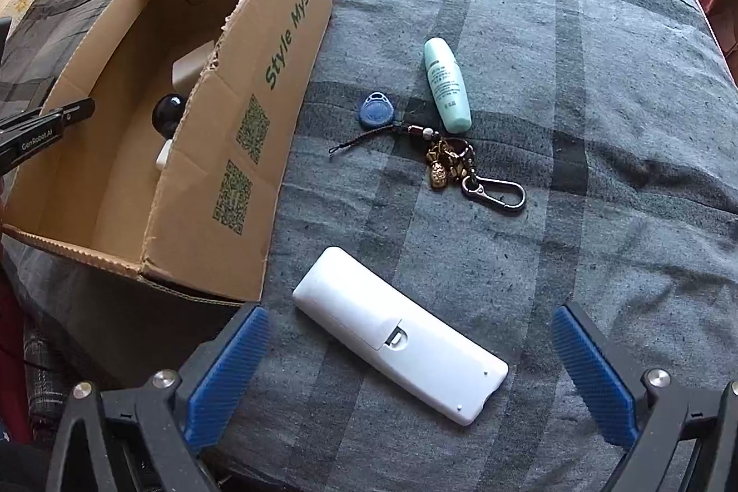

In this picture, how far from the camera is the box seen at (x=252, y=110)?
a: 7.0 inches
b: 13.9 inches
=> a
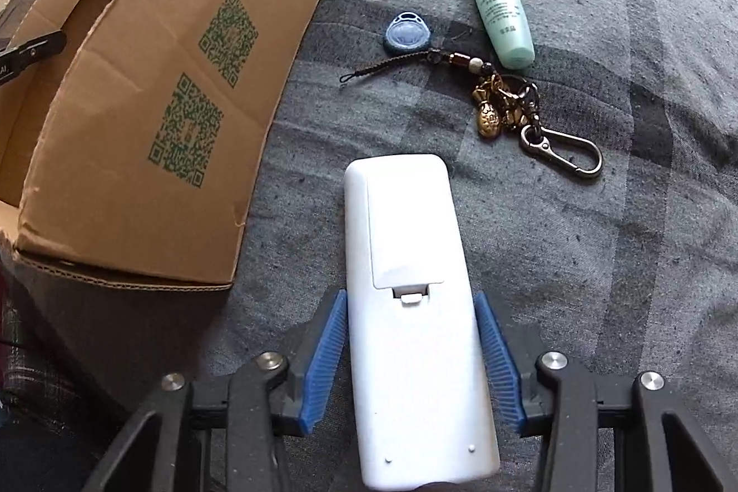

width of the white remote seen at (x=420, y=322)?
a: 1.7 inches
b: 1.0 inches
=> a
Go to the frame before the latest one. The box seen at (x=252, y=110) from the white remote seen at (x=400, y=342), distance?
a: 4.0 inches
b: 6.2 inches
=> b
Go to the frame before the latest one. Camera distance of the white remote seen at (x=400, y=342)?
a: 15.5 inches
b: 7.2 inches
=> b
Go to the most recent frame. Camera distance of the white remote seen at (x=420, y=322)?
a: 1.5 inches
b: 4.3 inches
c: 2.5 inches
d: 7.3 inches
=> b
